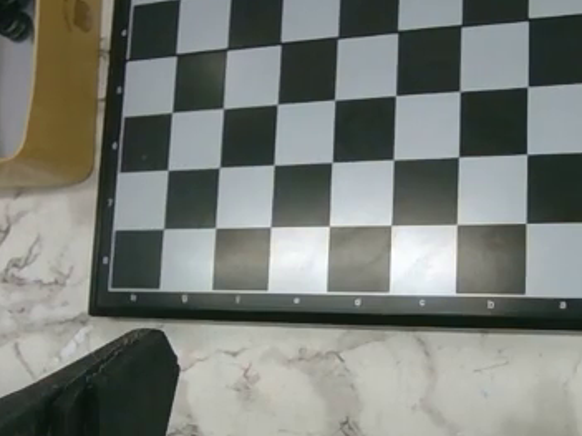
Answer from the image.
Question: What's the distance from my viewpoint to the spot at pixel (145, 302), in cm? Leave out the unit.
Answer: 39.2

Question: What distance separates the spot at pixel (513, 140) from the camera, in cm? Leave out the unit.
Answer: 31.9

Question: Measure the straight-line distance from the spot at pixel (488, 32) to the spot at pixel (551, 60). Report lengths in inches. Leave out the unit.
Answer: 1.3

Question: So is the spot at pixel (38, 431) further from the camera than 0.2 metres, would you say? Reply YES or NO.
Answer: NO

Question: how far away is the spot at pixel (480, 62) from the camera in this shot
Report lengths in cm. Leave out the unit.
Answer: 33.2

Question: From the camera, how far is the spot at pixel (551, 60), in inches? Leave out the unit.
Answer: 12.5

